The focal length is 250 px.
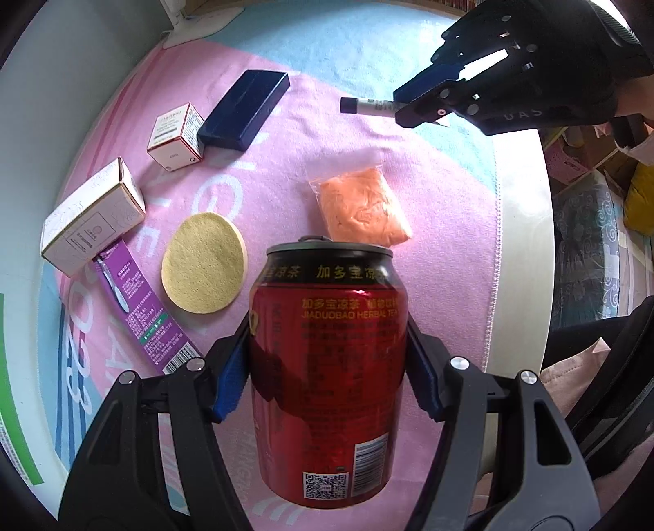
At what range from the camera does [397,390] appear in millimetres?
81

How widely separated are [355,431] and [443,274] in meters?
0.125

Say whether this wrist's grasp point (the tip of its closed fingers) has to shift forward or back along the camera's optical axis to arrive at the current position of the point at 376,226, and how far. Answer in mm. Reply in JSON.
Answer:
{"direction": "forward", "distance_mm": 20}

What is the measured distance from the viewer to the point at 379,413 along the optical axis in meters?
0.073

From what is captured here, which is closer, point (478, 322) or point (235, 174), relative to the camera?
point (478, 322)

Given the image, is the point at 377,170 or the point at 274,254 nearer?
the point at 274,254

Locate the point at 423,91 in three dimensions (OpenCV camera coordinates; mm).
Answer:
(66, -114, 139)

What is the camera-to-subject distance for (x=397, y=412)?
82 millimetres

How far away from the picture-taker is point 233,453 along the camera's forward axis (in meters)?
0.141

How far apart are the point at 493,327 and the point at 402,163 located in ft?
0.470

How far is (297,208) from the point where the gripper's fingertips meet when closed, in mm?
86

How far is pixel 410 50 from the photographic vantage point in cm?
21.6

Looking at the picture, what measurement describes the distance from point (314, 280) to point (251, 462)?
175 mm

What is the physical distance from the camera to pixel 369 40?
22.4 cm

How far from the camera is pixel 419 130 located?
0.613 feet

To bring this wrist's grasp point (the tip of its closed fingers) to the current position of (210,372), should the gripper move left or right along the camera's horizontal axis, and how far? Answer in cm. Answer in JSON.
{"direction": "left", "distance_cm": 3.9}

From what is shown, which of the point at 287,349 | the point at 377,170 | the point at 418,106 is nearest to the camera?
the point at 287,349

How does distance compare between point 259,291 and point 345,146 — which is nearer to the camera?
point 259,291

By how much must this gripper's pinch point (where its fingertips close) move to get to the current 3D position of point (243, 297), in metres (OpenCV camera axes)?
(-0.059, -0.006, 0.037)

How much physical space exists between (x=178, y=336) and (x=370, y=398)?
0.151 metres

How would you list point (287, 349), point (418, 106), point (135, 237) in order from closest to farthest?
1. point (287, 349)
2. point (418, 106)
3. point (135, 237)

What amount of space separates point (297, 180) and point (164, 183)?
134 millimetres

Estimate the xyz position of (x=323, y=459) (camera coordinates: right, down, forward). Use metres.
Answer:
(-0.002, 0.069, 0.065)

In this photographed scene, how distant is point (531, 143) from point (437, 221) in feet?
0.550

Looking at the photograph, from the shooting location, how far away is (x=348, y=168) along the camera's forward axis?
18.3 centimetres

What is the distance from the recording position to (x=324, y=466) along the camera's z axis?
2.53 inches

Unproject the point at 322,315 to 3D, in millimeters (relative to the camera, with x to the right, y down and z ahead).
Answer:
(-2, 18, 72)
